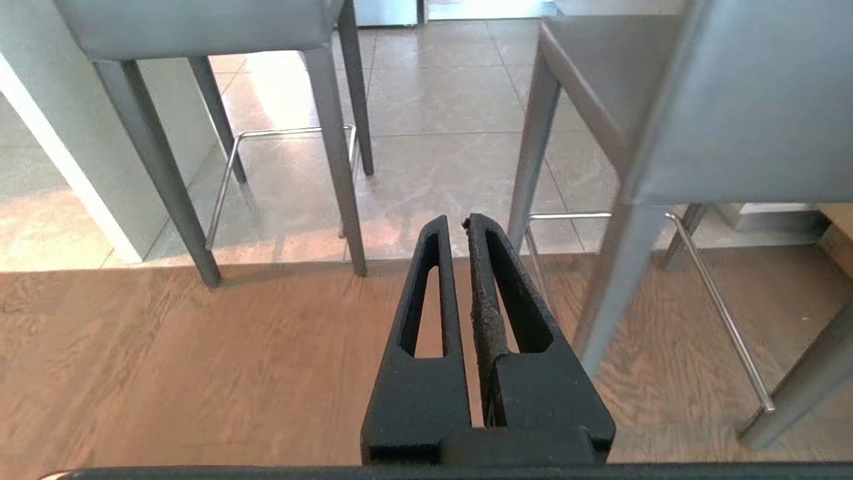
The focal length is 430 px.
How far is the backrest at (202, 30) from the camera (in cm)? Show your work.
Physical size ~ 36.7 cm
Endpoints: (70, 30), (332, 30)
Apparent size = 332 - 70 = 262 px
Depth = focal length * physical size / apparent size = 430 * 36.7 / 262 = 60.2 cm
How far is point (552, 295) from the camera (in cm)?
97.5
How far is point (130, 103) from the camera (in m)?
0.68
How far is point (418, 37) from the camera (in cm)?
214.9
